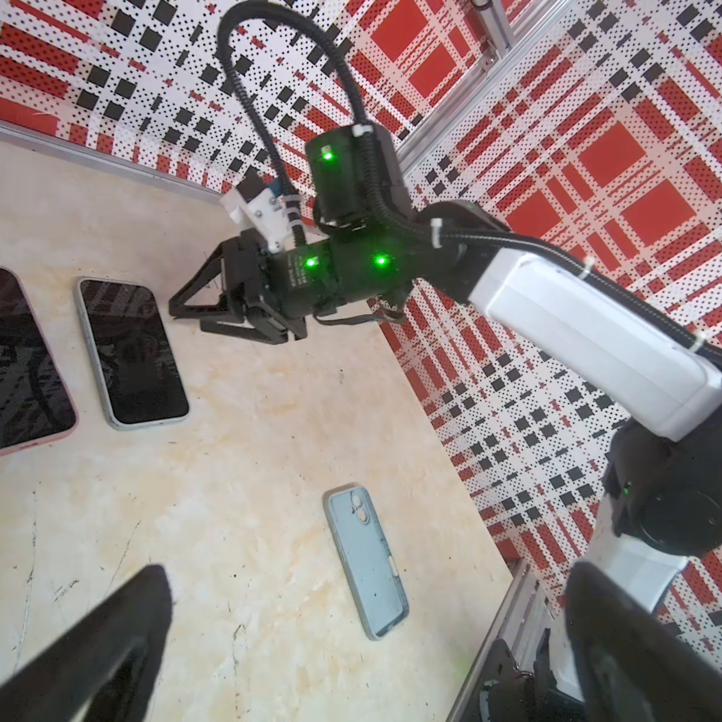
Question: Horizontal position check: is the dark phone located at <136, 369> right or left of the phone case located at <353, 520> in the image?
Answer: left

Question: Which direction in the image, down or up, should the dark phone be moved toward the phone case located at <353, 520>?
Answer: down

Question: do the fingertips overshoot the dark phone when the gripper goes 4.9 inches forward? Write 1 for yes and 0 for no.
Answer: 0

